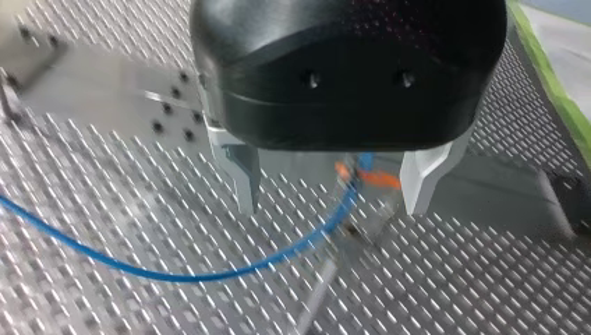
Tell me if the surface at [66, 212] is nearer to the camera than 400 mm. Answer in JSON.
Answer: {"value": true}
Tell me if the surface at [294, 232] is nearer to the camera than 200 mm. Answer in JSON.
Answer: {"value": false}
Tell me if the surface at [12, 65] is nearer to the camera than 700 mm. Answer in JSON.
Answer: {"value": true}
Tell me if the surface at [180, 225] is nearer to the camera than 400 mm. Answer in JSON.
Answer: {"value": true}
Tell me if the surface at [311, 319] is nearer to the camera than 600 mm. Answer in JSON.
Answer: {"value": true}
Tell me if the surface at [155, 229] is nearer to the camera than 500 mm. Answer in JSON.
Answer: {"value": true}
